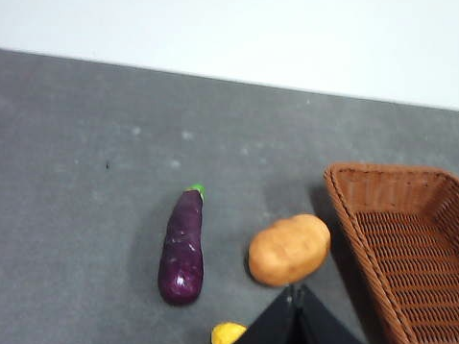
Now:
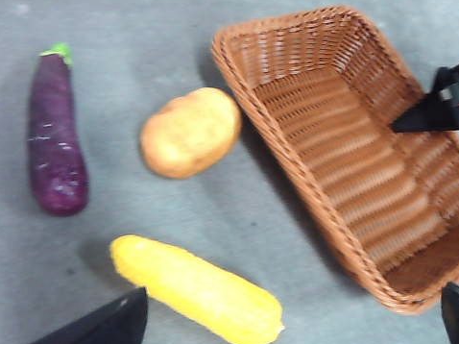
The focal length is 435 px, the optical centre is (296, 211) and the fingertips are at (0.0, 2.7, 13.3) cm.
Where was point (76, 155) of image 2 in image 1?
[198, 255]
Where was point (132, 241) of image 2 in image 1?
[229, 327]
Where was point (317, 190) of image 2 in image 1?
[389, 292]
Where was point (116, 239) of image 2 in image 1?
[218, 325]
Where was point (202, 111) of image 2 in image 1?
[300, 229]
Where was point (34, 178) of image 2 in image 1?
[163, 270]
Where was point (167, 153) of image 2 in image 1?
[268, 259]
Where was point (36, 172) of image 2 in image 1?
[167, 265]
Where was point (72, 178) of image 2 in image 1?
[192, 272]
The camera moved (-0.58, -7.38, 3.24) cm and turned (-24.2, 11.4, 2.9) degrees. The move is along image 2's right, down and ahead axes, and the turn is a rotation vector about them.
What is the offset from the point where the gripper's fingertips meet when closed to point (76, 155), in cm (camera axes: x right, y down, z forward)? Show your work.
Same point in image 1: (198, 255)
Lens distortion: small
With the camera's turn undone = (198, 255) rotated by (24.2, -11.4, -2.9) degrees = (91, 70)
Disparity in y = 70 - 155 = -85 px
Pixels from centre = 70 - 211 = -141 px
Depth = (focal length * move down - pixels from centre * move ahead) / disparity = (435 * (-7.38) - (-141) * 3.24) / (-85) = (-3210.3 - (-456.84)) / (-85) = -2753.46 / (-85) = 32.4 cm
Right of the camera = (x - centre x) * depth / focal length = (76 - 296) * 32.4 / 435 = -16.4 cm
Down from the camera = (y - centre y) * depth / focal length = (155 - 211) * 32.4 / 435 = -4.2 cm
Offset = (right, down, depth) - fingertips = (-16.4, -4.2, 32.4) - (0.0, 2.7, 13.3) = (-16.4, -6.9, 19.1) cm
Would closing now pinch that exact spot? no
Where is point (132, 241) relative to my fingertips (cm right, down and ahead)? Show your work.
Same point in image 1: (229, 327)
Lens distortion: small
With the camera's turn undone = (229, 327) rotated by (24.2, -11.4, -2.9) degrees = (139, 146)
Disparity in y = 146 - 241 = -95 px
Pixels from centre = 146 - 211 = -65 px
Depth = (focal length * move down - pixels from centre * move ahead) / disparity = (435 * (-7.38) - (-65) * 3.24) / (-95) = (-3210.3 - (-210.6)) / (-95) = -2999.7 / (-95) = 31.6 cm
Right of the camera = (x - centre x) * depth / focal length = (132 - 296) * 31.6 / 435 = -11.9 cm
Down from the camera = (y - centre y) * depth / focal length = (241 - 211) * 31.6 / 435 = 2.2 cm
Offset = (right, down, depth) - fingertips = (-11.9, 2.2, 31.6) - (0.0, 2.7, 13.3) = (-11.9, -0.5, 18.3) cm
Would closing now pinch that exact spot? no
